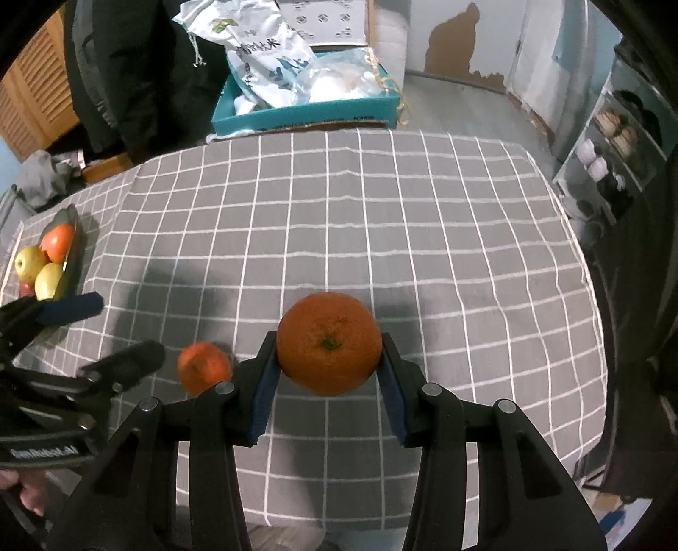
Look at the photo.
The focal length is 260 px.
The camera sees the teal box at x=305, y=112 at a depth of 15.4in.
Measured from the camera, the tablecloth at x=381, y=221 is 10.1in away.
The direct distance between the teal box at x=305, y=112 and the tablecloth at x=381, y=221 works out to 11.0in.
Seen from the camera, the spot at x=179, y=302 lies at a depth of 9.0in.
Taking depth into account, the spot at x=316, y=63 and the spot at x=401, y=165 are 11.8in apart.
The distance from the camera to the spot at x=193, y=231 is 10.4in.
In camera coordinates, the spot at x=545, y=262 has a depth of 7.9in.
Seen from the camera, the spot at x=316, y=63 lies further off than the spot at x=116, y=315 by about 6.2in.
